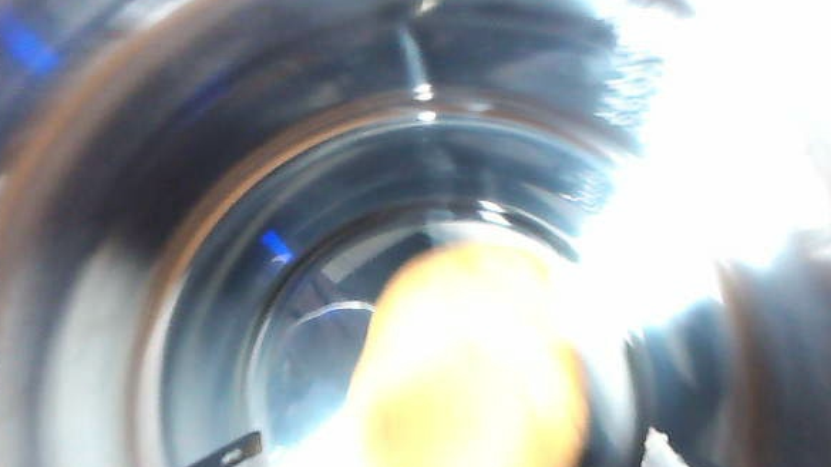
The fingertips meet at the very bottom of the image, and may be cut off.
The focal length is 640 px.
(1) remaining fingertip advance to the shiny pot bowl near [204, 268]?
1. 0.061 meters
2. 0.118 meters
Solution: 1.
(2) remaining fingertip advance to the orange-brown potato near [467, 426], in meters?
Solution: 0.011 meters.
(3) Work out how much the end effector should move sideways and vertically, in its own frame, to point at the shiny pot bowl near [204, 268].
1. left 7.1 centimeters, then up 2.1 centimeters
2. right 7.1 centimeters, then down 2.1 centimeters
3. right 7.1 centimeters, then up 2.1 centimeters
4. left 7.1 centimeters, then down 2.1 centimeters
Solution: 1.
